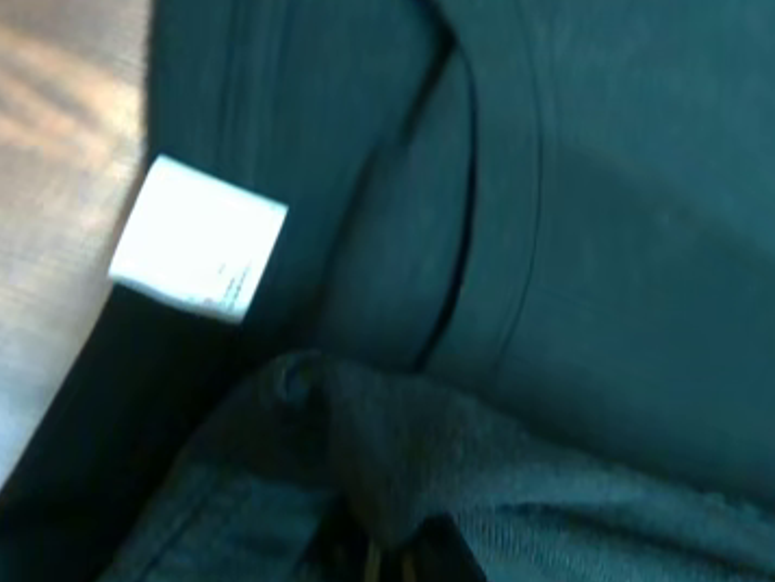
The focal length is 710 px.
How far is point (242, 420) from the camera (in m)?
0.157
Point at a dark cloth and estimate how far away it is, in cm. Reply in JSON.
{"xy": [648, 109], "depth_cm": 18.6}
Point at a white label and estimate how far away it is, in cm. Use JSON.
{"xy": [200, 233], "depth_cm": 16.3}
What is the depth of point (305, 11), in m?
0.163
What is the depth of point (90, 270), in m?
0.160
